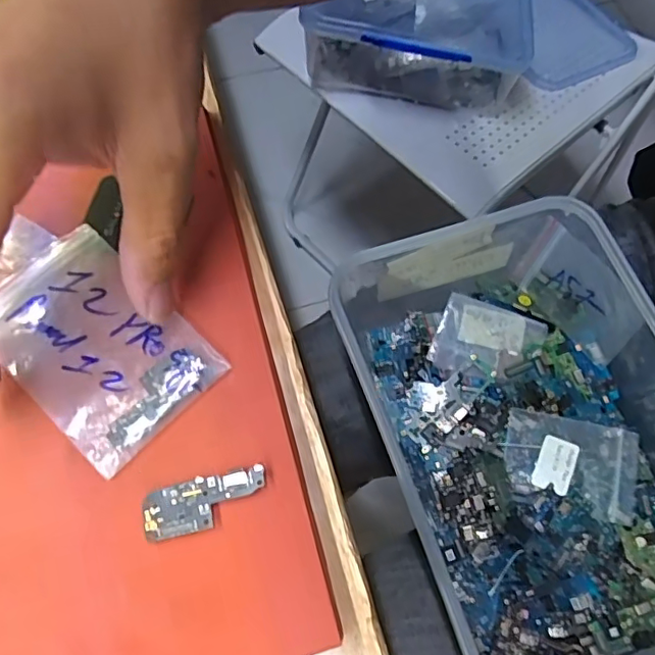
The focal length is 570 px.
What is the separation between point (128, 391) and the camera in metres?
0.222

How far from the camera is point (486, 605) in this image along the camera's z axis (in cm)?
29.7

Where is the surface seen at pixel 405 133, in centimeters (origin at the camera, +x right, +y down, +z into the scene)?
(9.1, -22.4, 66.3)

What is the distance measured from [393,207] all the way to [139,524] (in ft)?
3.267

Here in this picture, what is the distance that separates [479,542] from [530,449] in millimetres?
61

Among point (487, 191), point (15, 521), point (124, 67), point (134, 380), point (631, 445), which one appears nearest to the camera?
point (124, 67)

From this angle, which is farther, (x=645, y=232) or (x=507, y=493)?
(x=645, y=232)

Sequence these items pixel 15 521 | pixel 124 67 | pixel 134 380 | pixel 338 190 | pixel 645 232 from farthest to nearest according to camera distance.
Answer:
1. pixel 338 190
2. pixel 645 232
3. pixel 134 380
4. pixel 15 521
5. pixel 124 67

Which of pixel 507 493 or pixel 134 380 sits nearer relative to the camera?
pixel 134 380

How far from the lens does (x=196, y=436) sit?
8.45 inches

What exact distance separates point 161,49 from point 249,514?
0.156 metres

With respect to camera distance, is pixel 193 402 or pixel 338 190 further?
pixel 338 190

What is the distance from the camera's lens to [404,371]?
352mm

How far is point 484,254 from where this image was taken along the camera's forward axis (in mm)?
353

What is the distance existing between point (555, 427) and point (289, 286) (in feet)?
2.547

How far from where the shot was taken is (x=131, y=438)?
0.212m

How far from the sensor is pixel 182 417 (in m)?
0.217

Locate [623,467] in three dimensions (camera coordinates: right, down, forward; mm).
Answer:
(171, 81, 319)

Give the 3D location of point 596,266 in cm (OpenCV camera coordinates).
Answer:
(15.4, -3.5, 32.1)

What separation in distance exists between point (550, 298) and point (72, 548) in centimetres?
28.8

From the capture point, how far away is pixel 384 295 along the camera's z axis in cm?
35.8

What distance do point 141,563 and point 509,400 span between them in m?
0.225

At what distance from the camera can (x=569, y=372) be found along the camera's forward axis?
13.38 inches
